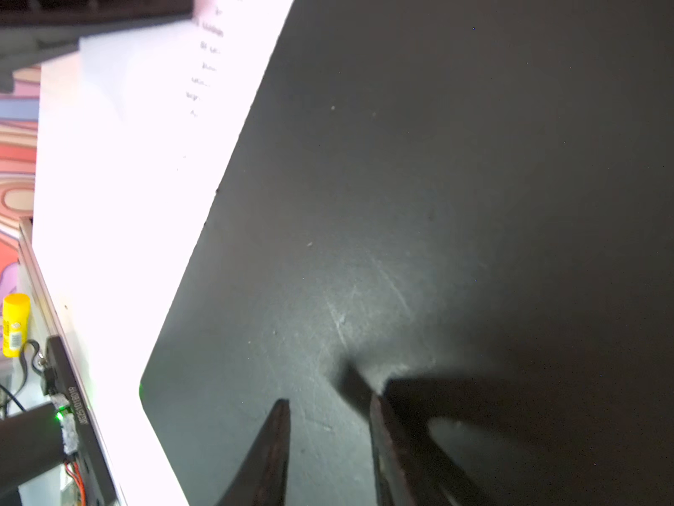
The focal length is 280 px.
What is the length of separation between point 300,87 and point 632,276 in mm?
110

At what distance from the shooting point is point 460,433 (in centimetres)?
8.5

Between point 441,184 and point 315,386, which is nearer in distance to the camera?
point 441,184

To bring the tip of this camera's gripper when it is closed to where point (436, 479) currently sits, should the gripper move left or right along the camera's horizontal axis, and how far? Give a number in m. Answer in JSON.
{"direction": "right", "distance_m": 0.035}

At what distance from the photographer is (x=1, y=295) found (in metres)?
0.449

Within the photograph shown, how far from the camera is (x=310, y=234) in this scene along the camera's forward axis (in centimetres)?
11.0

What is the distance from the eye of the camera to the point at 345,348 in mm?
105

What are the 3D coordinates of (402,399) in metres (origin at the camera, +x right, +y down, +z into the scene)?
(0.022, 0.045, 0.094)

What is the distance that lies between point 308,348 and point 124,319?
7.51 inches

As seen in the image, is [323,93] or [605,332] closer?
[605,332]

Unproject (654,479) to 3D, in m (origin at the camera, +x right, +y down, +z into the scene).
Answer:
(0.068, 0.045, 0.063)

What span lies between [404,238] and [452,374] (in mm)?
40

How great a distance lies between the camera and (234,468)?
0.490ft

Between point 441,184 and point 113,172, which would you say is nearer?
point 441,184

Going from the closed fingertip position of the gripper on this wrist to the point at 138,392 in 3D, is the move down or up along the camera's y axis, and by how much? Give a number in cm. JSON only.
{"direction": "down", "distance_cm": 5.1}

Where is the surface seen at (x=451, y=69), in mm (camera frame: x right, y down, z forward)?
(32, -48, 79)

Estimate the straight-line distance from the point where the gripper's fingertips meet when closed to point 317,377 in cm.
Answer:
2.0

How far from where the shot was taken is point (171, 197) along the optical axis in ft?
0.551

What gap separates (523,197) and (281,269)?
0.088 metres

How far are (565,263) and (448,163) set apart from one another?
37 mm

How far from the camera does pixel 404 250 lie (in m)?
0.090

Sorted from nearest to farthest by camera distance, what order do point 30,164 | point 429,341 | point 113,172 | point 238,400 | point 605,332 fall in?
point 605,332 < point 429,341 < point 238,400 < point 113,172 < point 30,164

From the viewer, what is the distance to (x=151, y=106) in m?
0.174

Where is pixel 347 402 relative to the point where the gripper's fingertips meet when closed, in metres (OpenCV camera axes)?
(0.008, 0.002, 0.012)

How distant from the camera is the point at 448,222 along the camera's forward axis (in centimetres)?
8.2

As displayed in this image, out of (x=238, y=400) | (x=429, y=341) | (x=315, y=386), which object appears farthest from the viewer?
(x=238, y=400)

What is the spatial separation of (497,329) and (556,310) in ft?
0.046
